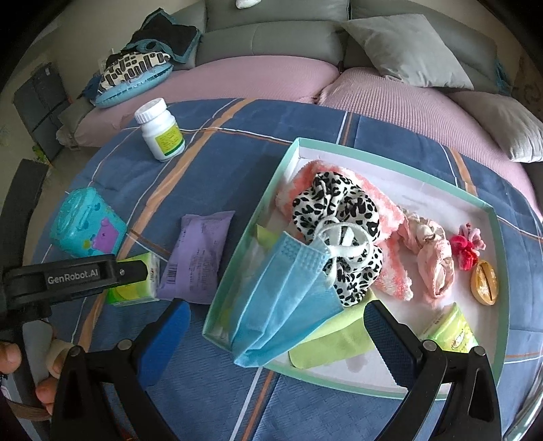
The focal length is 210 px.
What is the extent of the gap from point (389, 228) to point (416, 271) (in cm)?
5.3

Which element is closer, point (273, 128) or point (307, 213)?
point (307, 213)

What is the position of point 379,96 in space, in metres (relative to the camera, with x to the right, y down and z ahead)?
(0.248, -0.341, 0.363)

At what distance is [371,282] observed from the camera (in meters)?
0.142

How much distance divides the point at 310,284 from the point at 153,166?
1.013 feet

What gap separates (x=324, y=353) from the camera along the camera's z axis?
14.2cm

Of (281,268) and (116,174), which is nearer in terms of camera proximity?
(281,268)

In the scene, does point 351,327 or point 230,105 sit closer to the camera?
point 351,327

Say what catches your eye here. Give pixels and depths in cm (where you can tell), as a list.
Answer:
- leopard scrunchie [339, 217]
- blue face mask [282, 305]: 10.5 cm

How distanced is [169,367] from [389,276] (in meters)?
0.203

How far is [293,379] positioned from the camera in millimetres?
137

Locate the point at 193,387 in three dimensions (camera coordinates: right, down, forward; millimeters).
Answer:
(-68, 124, 133)

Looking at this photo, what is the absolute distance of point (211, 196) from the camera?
0.759 feet

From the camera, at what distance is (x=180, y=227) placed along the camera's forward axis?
0.215 m

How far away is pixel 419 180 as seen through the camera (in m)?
0.198

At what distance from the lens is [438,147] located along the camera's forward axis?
0.856ft

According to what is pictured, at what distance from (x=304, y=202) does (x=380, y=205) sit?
7.3 centimetres

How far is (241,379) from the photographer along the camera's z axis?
0.138m
